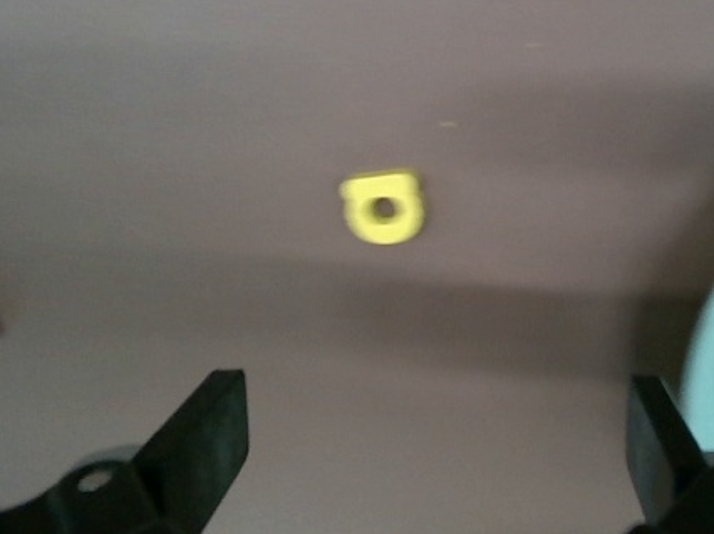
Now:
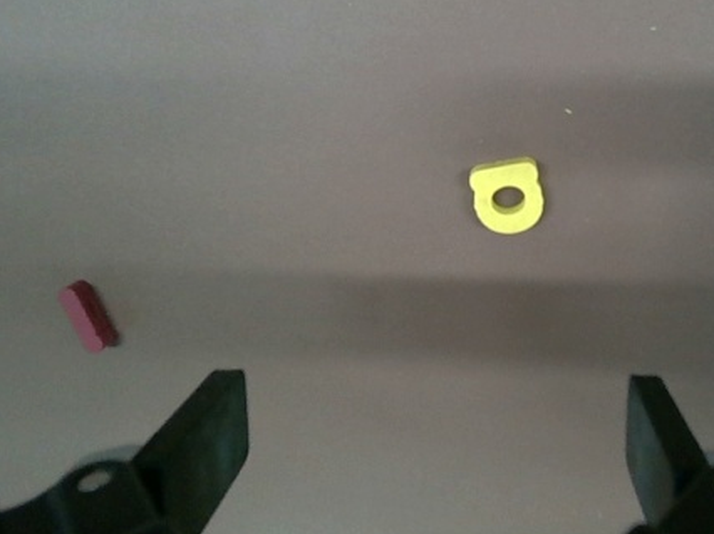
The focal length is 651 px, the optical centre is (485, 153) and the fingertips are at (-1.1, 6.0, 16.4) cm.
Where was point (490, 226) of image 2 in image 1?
[367, 236]
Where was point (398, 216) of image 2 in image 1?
[275, 221]
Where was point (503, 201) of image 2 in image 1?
[381, 211]
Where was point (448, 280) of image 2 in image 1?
[325, 286]
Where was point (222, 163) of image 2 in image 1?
[103, 157]
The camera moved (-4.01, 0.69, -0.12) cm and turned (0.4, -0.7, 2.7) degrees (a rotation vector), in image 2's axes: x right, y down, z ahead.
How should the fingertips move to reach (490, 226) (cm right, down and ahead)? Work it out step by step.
Same point in image 1: (367, 236)
Lens distortion: small
Corrected for the turn = (367, 236) rotated by (-0.4, 0.7, -2.7) degrees = (379, 246)
Shift in x = 379 - 490 = -111 px
Pixels from centre = 379 - 485 = -106 px
Depth = (focal length · move right - pixels from centre · move ahead) / shift = (651 · (-4.01) - (-106) · (-0.12)) / (-111) = (-2610.51 - 12.72) / (-111) = -2623.23 / (-111) = 23.6 cm
Right of the camera = (x - centre x) · depth / focal length = (490 - 485) · 23.6 / 651 = 0.2 cm
Down from the camera = (y - centre y) · depth / focal length = (226 - 153) · 23.6 / 651 = 2.6 cm
From the fingertips = (right, down, depth) - fingertips = (0.2, 2.6, 23.6) - (-1.1, 6.0, 16.4) = (1.3, -3.4, 7.2) cm
Is that point where the fingertips would close? no
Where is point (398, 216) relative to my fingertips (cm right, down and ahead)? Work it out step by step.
Same point in image 1: (275, 221)
Lens distortion: small
Corrected for the turn = (275, 221) rotated by (-0.4, 0.7, -2.7) degrees = (287, 235)
Shift in x = 287 - 398 = -111 px
Pixels from centre = 287 - 485 = -198 px
Depth = (focal length · move right - pixels from centre · move ahead) / shift = (651 · (-4.01) - (-198) · (-0.12)) / (-111) = (-2610.51 - 23.76) / (-111) = -2634.27 / (-111) = 23.7 cm
Right of the camera = (x - centre x) · depth / focal length = (398 - 485) · 23.7 / 651 = -3.2 cm
Down from the camera = (y - centre y) · depth / focal length = (216 - 153) · 23.7 / 651 = 2.3 cm
From the fingertips = (right, down, depth) - fingertips = (-3.2, 2.3, 23.7) - (-1.1, 6.0, 16.4) = (-2.1, -3.7, 7.3) cm
Is that point where the fingertips would close? no
